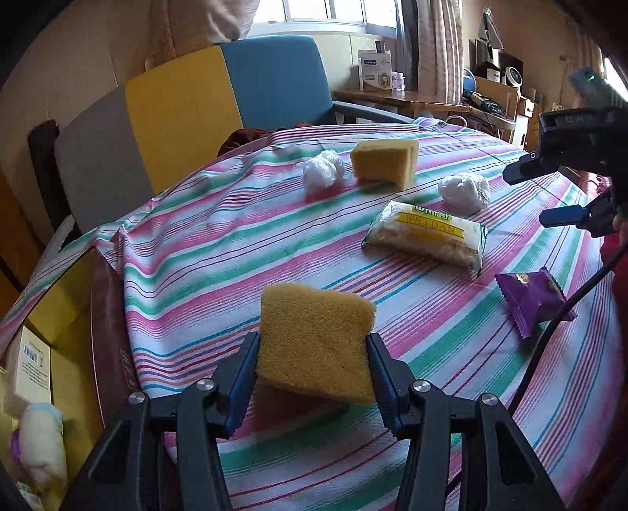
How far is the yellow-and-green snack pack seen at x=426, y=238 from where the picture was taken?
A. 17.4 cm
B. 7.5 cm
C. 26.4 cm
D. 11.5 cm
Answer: A.
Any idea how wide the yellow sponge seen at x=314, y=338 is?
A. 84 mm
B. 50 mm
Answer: B.
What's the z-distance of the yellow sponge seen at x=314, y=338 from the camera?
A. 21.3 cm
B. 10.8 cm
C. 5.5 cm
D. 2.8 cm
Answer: B.
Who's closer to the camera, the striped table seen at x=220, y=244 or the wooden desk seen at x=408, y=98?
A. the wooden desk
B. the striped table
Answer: B.
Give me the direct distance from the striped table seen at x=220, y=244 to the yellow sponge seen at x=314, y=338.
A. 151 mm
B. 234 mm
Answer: A.
